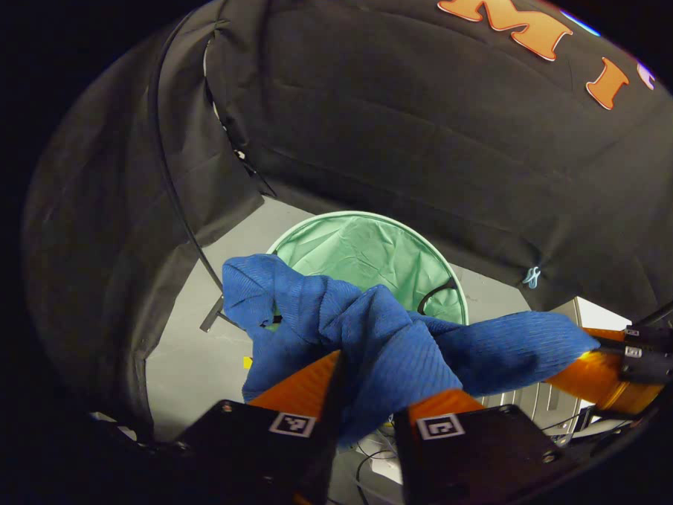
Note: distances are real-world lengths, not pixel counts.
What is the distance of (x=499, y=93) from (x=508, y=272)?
834mm

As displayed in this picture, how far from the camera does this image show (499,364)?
10.5cm

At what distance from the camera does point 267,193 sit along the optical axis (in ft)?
2.964

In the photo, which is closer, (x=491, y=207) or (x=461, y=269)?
(x=491, y=207)

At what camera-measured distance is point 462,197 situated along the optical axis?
0.664 metres

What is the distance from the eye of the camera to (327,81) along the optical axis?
490mm

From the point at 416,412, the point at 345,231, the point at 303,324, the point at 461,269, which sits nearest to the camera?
the point at 416,412

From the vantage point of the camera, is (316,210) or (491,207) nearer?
(491,207)

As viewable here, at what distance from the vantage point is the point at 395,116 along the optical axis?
0.529m

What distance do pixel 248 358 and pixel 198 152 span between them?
0.681 metres

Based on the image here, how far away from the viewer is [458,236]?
798 mm

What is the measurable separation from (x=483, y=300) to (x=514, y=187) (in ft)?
1.709

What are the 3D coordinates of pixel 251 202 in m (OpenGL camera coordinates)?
(-0.333, 0.215, -0.863)

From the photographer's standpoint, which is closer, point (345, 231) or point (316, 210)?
point (345, 231)

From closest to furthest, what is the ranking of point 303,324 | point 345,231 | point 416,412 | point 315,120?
point 416,412, point 303,324, point 345,231, point 315,120

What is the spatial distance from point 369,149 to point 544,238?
75.6cm

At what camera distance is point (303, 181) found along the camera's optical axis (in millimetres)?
807

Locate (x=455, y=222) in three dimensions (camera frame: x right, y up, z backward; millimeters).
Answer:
(415, 121, -754)

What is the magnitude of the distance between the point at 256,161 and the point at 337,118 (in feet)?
1.194

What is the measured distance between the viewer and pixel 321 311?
17.2 centimetres

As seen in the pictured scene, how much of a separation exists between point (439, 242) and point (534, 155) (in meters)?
0.520

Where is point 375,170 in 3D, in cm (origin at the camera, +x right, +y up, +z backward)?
(11.4, 29.0, -69.3)

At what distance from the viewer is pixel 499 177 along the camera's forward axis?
560mm
